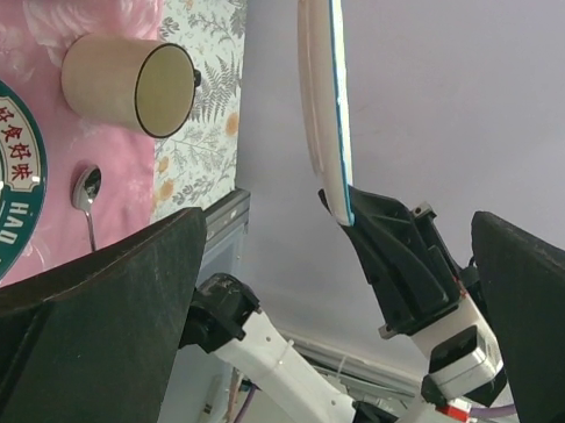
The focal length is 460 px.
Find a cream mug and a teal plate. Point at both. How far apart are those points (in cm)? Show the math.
Cream mug: at (131, 84), depth ≈ 37.7 cm
Teal plate: at (13, 160), depth ≈ 36.3 cm
Offset in the image plane ≈ 11.1 cm
Depth offset = 37.7 - 36.3 = 1.4 cm
Straight-line distance = √(offset in the image plane² + depth offset²) = √(11.1² + 1.4²) = 11.2 cm
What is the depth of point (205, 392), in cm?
89.6
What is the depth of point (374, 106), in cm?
72.9
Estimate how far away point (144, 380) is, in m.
0.106
